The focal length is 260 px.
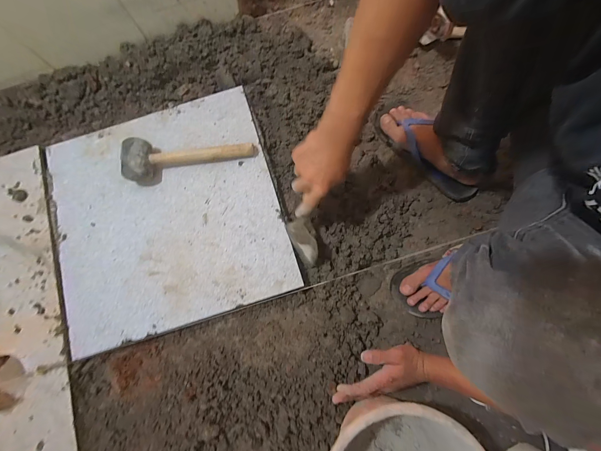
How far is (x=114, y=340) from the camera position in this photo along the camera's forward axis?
0.52 meters

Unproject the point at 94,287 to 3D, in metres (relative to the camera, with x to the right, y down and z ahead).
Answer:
(-0.440, 0.132, 0.547)

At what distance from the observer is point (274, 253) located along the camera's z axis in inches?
21.24

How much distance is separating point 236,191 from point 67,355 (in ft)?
1.55

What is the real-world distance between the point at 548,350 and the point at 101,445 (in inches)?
28.44

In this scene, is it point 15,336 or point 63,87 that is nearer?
point 15,336

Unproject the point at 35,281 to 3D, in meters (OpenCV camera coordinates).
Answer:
(-0.557, 0.118, 0.539)

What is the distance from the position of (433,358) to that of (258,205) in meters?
0.45

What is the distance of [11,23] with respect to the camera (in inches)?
22.01

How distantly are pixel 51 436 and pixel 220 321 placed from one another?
362mm

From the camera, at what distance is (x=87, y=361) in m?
0.52

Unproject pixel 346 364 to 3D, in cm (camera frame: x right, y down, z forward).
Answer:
(9.2, 27.6, 50.9)

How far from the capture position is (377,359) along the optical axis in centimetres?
46.1

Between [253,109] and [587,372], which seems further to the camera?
[253,109]

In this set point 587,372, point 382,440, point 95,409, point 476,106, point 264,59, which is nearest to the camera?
point 587,372

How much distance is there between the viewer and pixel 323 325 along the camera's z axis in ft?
1.77

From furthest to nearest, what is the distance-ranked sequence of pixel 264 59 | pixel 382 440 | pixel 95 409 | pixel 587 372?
pixel 264 59 → pixel 95 409 → pixel 382 440 → pixel 587 372

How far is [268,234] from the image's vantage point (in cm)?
55.0

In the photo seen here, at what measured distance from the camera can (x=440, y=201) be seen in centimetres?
57.9

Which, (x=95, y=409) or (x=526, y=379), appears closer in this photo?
(x=526, y=379)

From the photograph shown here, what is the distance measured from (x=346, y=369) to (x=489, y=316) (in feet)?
1.32

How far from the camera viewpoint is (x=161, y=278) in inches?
21.41

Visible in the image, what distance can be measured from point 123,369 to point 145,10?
2.654 ft
